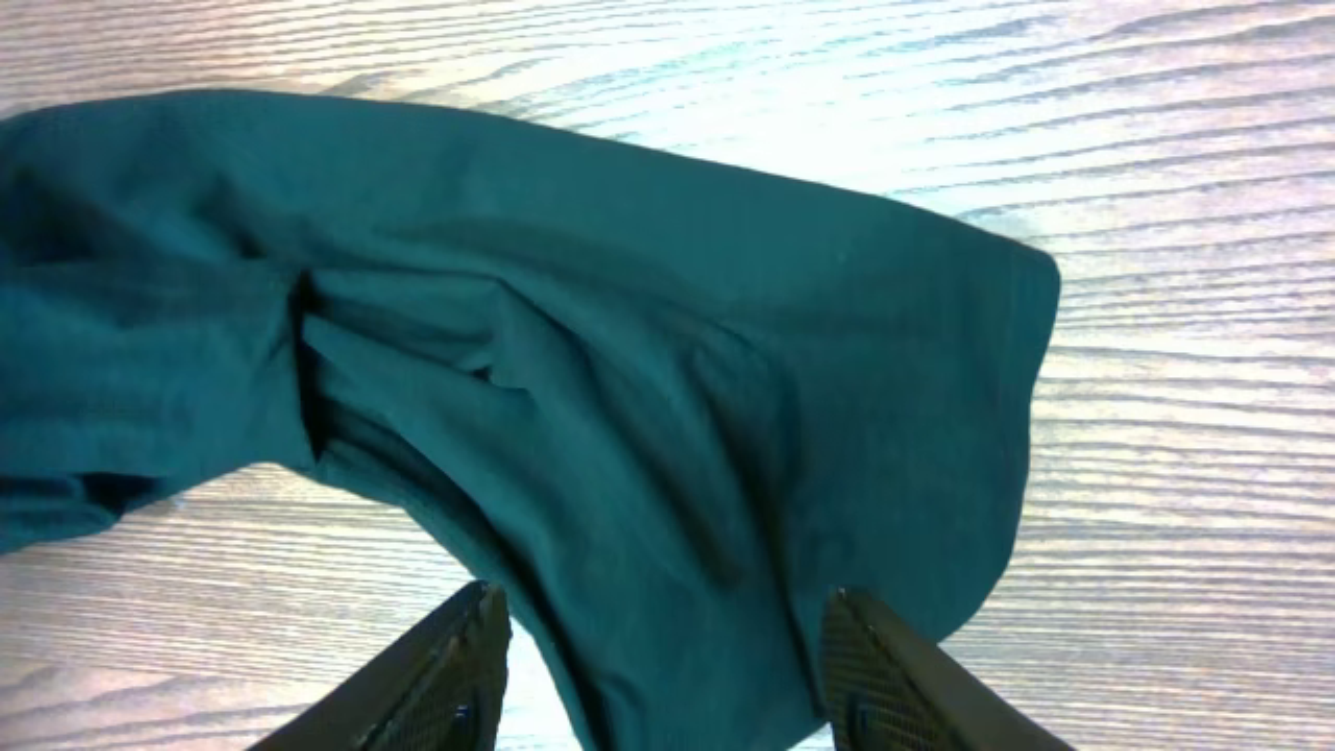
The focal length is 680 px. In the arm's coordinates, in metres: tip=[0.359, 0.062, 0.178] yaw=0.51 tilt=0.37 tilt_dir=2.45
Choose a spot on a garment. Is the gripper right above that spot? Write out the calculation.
Garment: at (664, 364)
Where the gripper would land: (726, 425)
Offset right in the picture ≈ -0.024 m
Offset up in the picture ≈ 0.025 m
Picture right, in the arm's axes = (cos(yaw), sin(yaw)) = (cos(0.51), sin(0.51)) = (0.873, 0.488)
Picture up, in the arm's axes = (-sin(yaw), cos(yaw)) = (-0.488, 0.873)
Move = offset right × picture right + offset up × picture up = -0.024 × (0.873, 0.488) + 0.025 × (-0.488, 0.873) = (-0.033, 0.010) m
Target = tip + move = (0.359, 0.062) + (-0.033, 0.010) = (0.326, 0.072) m
Length of the move = √((-0.033)² + 0.010²) = 0.034 m
Lined up (within 0.02 m)? 0.034 ≥ 0.02, so no
